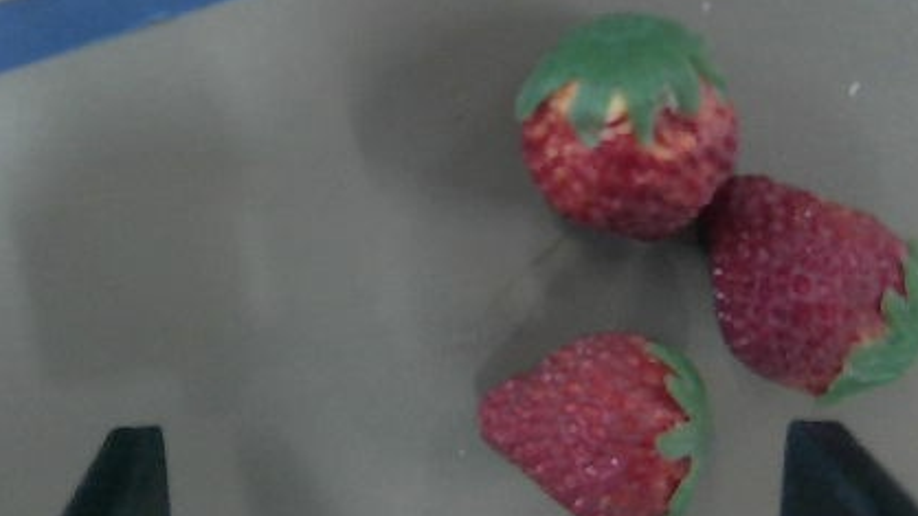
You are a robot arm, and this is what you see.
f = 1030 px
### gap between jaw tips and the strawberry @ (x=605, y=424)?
~2.1 centimetres

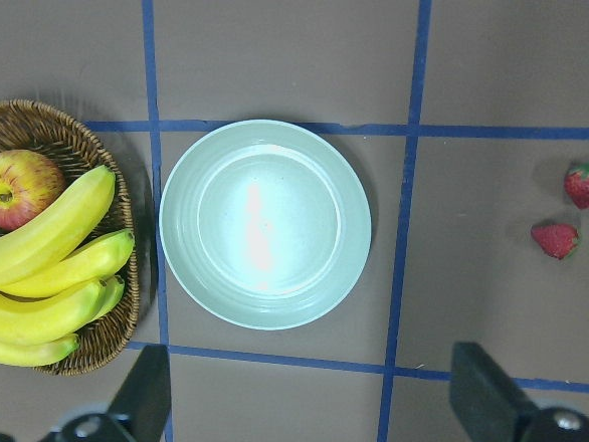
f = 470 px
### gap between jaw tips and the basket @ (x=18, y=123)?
~40.9 centimetres

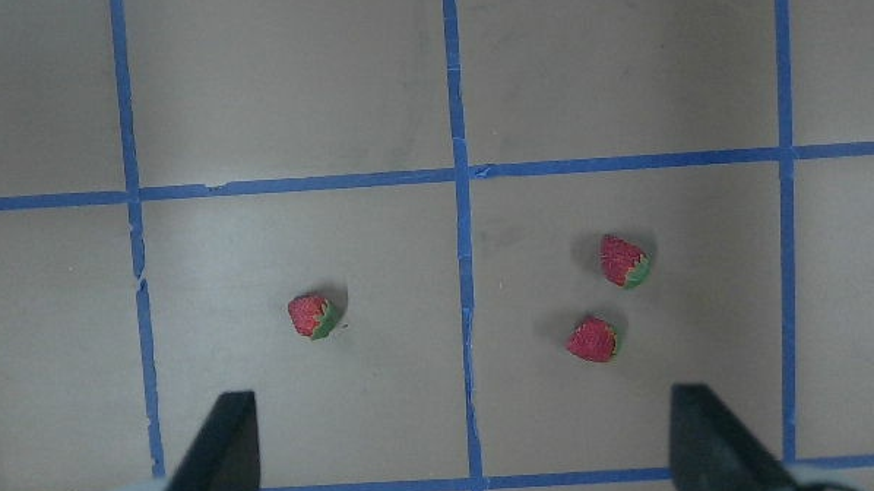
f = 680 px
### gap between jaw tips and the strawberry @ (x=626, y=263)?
~34.1 centimetres

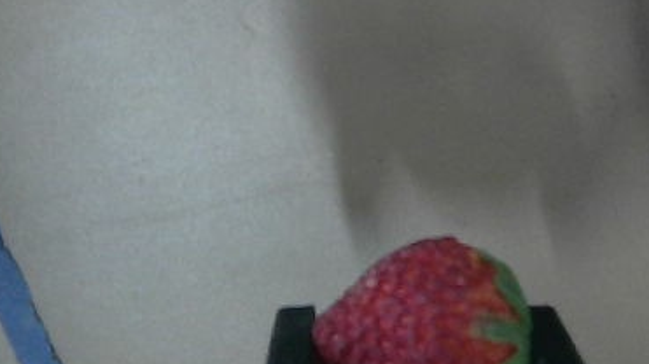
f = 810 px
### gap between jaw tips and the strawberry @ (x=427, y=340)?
~3.1 centimetres

